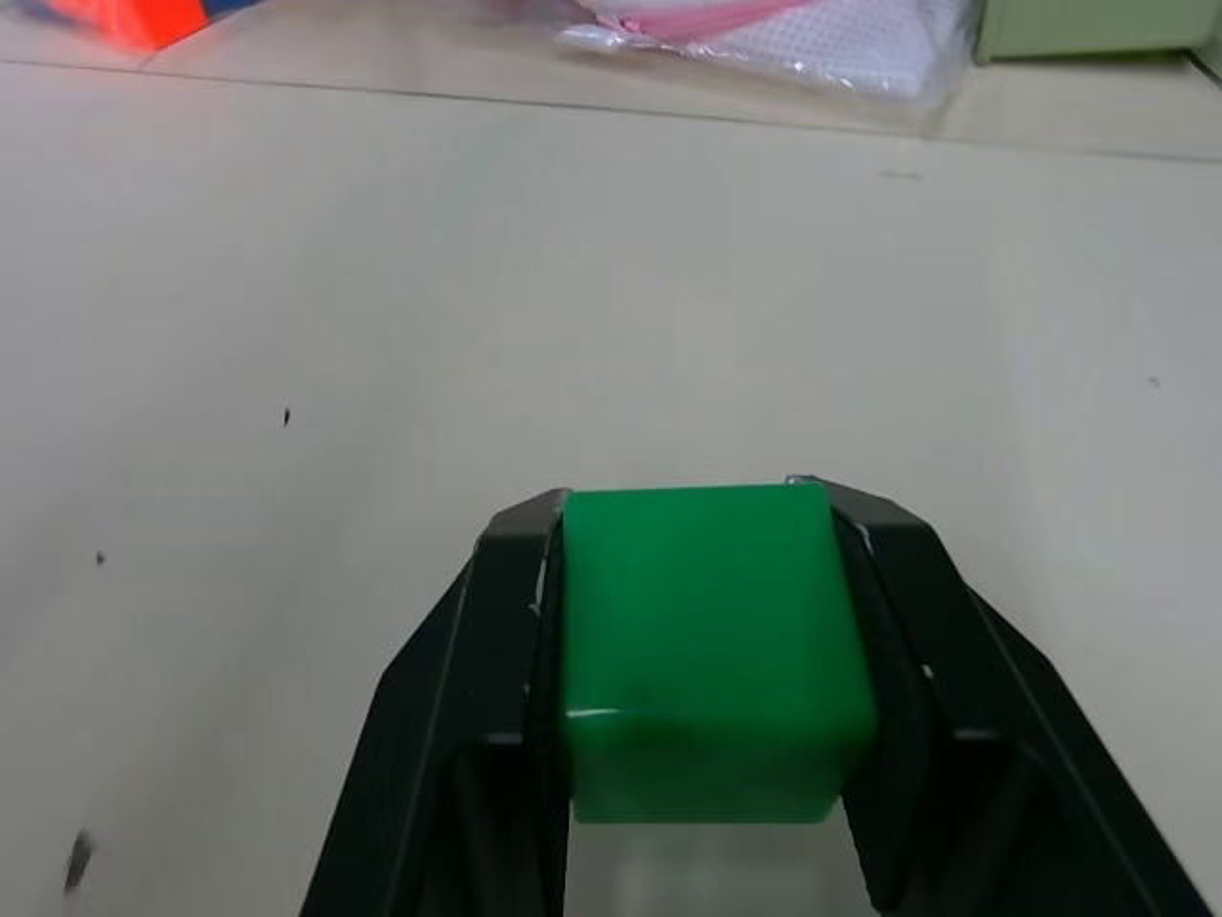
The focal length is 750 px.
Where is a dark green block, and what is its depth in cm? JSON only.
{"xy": [718, 702], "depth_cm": 6.5}
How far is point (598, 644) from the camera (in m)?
0.07
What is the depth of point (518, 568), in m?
0.07
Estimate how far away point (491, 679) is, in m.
0.06
